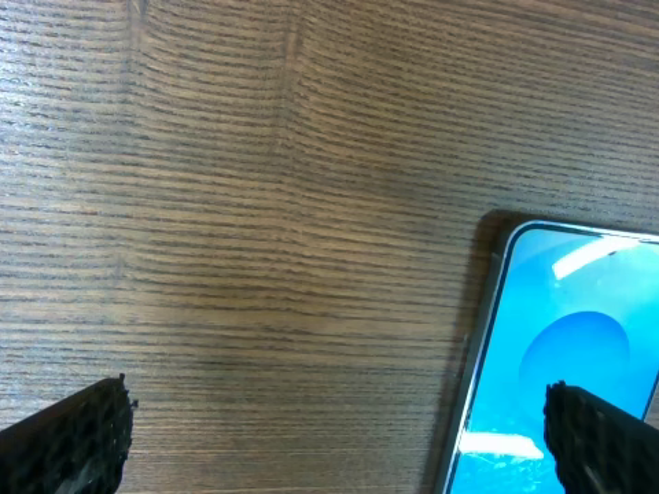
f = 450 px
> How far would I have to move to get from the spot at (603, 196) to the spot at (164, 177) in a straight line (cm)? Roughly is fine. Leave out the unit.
13
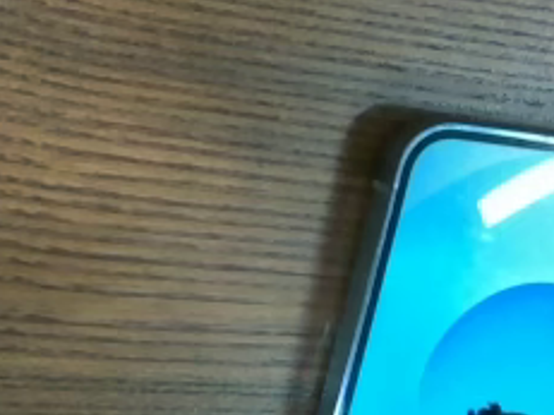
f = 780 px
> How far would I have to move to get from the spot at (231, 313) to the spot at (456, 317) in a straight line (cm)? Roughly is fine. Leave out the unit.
4
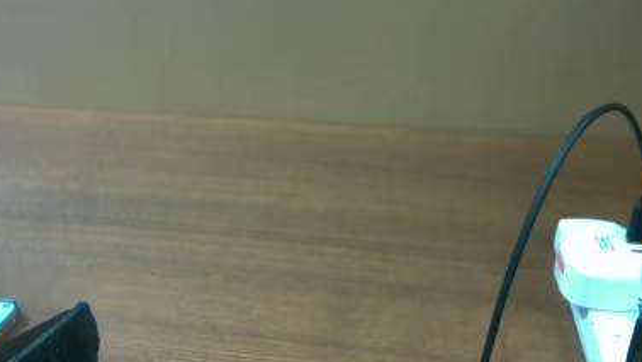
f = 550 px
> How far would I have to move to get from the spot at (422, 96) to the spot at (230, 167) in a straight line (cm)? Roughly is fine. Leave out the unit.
22
